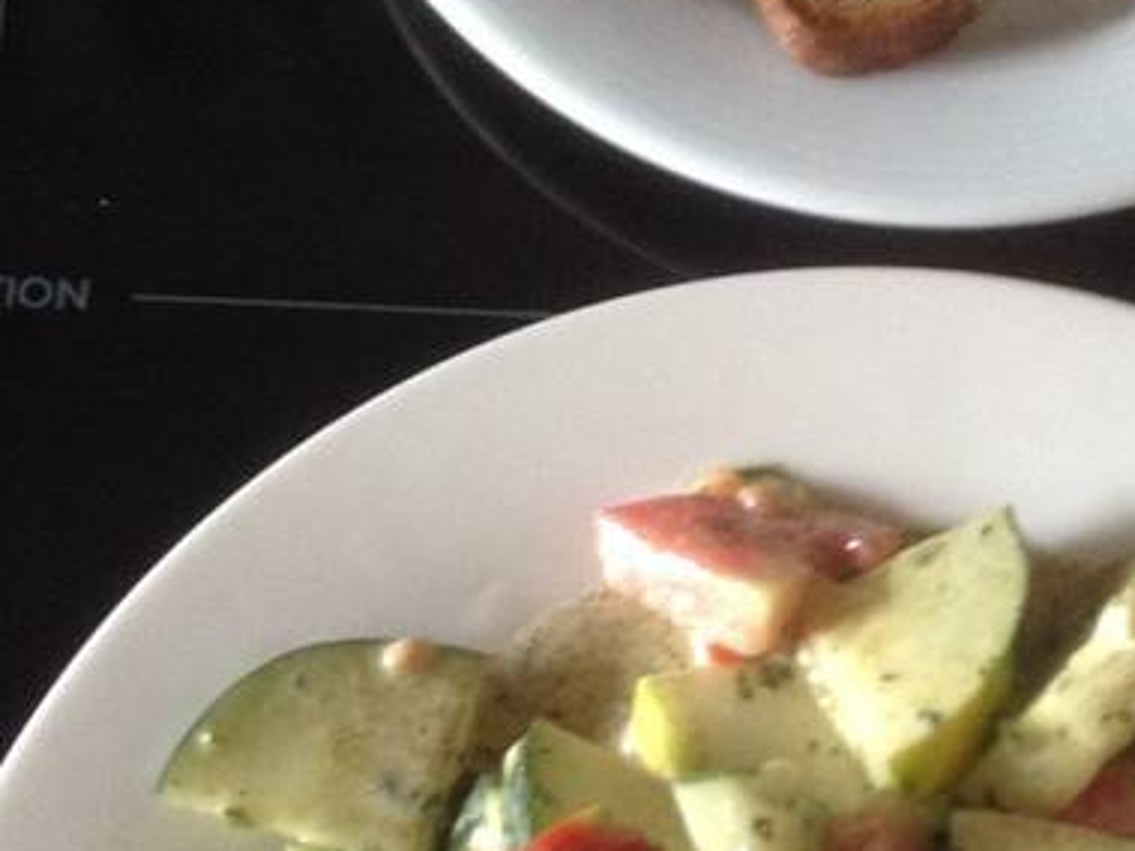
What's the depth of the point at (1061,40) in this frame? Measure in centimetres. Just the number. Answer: 53.2
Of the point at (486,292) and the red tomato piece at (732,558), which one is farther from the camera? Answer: point at (486,292)
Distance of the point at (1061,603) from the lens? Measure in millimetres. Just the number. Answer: 490
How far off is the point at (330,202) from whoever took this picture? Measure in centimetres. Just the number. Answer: 55.4
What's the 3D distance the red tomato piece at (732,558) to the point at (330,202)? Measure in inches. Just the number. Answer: 4.6
